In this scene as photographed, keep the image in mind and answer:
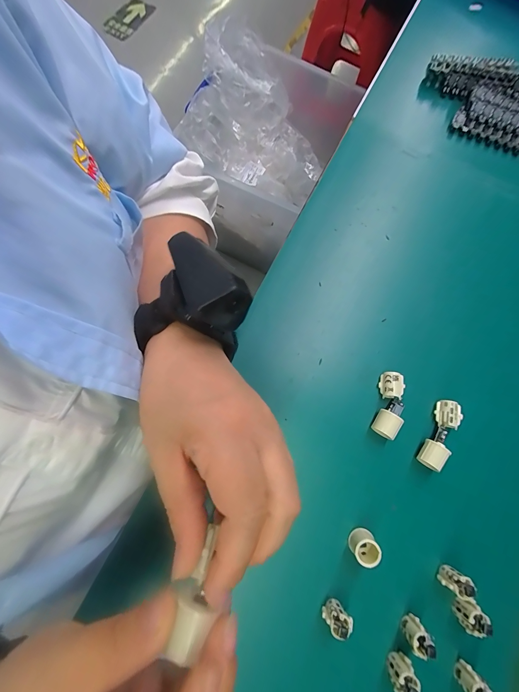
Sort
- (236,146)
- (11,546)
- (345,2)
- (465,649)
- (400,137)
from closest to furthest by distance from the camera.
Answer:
1. (11,546)
2. (465,649)
3. (400,137)
4. (236,146)
5. (345,2)

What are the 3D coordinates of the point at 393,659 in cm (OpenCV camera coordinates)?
(9.6, 22.5, 21.4)

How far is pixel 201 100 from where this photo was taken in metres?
0.77

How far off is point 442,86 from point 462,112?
0.05 metres

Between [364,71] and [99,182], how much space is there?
4.509 ft

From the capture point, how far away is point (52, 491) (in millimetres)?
155

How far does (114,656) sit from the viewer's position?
120 millimetres

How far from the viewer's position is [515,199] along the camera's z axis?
332 mm

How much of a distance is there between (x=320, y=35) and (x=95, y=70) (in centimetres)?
132.1

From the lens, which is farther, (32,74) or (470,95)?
(470,95)

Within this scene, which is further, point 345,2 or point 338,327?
point 345,2

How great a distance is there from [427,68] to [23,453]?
22.12 inches

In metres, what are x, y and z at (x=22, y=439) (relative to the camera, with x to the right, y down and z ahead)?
(-0.107, 0.042, 0.135)

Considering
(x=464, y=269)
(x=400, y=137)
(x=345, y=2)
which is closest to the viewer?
(x=464, y=269)

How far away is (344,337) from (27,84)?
0.856 ft

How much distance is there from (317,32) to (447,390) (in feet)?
4.61

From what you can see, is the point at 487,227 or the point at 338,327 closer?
the point at 338,327

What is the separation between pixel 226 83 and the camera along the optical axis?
0.77m

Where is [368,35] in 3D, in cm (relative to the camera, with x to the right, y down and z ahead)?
(34.1, -97.3, 93.4)

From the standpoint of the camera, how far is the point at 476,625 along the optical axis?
0.21m

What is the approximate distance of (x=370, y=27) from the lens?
0.91m

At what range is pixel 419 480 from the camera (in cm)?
25.2

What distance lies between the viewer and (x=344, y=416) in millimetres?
268
